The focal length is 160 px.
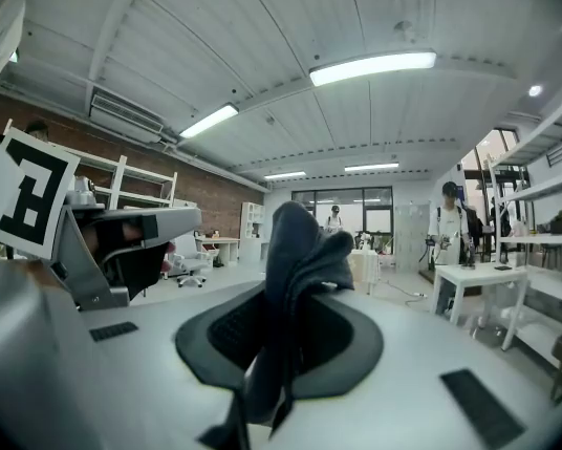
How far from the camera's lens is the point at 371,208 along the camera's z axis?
4.487 meters

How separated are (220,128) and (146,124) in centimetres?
136.4

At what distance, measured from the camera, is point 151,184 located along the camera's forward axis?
269.8cm

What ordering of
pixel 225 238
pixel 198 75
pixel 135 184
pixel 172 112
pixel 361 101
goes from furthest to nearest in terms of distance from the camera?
1. pixel 225 238
2. pixel 135 184
3. pixel 172 112
4. pixel 361 101
5. pixel 198 75

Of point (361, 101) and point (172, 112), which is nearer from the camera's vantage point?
point (361, 101)

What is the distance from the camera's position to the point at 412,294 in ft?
7.510

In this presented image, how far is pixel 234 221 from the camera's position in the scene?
196.93 inches

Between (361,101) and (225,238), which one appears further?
(225,238)

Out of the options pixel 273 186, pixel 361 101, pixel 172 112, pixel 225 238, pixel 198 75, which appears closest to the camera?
pixel 198 75

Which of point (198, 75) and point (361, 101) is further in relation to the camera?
point (361, 101)

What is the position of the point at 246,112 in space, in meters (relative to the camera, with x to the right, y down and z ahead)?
(-0.484, -1.545, 1.841)

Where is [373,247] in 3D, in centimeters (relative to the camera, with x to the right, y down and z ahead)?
(290.8, 74.9, 458.8)

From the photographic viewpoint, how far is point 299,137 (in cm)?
283.5

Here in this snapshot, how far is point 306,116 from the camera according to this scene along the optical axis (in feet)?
7.129

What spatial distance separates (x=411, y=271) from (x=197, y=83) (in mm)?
6046

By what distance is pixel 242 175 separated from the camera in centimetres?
496.2

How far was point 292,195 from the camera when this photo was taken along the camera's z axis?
567.5 cm

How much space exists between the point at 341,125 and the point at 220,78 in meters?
2.028

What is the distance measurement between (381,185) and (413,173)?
107.3 centimetres

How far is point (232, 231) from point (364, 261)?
395.3 centimetres

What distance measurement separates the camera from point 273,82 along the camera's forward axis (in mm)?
1507

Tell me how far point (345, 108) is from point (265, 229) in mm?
4707

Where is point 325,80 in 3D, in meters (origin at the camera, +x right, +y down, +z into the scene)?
(0.426, -1.355, 1.100)
